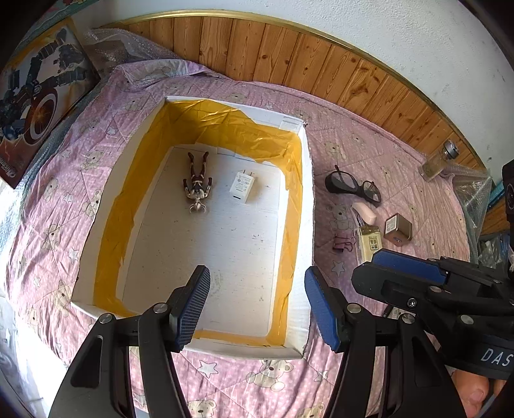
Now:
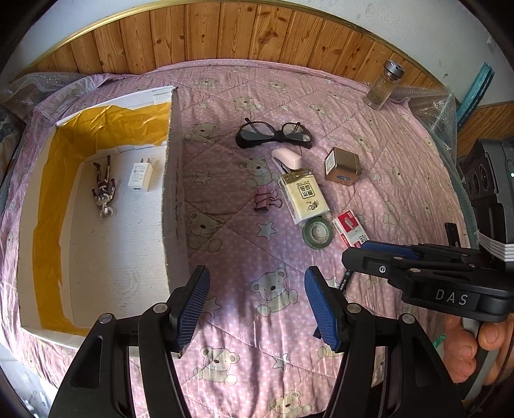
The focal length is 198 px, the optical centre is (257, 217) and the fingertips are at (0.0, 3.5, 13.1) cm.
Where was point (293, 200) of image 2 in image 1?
[363, 249]
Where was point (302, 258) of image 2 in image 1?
[357, 296]
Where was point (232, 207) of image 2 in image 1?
[317, 241]
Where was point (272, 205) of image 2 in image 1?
[346, 248]
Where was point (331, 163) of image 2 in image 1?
[392, 225]
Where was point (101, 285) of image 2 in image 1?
[174, 276]
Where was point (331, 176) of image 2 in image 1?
[388, 235]
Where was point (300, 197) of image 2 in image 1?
[369, 248]
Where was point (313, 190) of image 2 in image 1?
[378, 245]
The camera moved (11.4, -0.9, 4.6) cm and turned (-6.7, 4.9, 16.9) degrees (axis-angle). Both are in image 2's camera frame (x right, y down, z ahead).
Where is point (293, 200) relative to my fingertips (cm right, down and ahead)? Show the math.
In image 1: (363, 249)
Lens distortion: too large to triangulate
Depth ≈ 28.2 cm
Right of the camera ≈ 5.3 cm
Down from the camera ≈ -2.6 cm
From the fingertips = (right, down, depth) - fingertips = (5.3, -2.6, 28.2) - (0.0, 3.5, 13.1) = (5.3, -6.1, 15.1) cm
Between the fingers? no
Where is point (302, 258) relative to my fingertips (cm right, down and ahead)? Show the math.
In image 1: (357, 296)
Lens distortion: too large to triangulate
Depth ≈ 27.7 cm
Right of the camera ≈ 6.6 cm
Down from the camera ≈ 5.9 cm
From the fingertips = (right, down, depth) - fingertips = (6.6, 5.9, 27.7) - (0.0, 3.5, 13.1) = (6.6, 2.4, 14.6) cm
Between the fingers? no
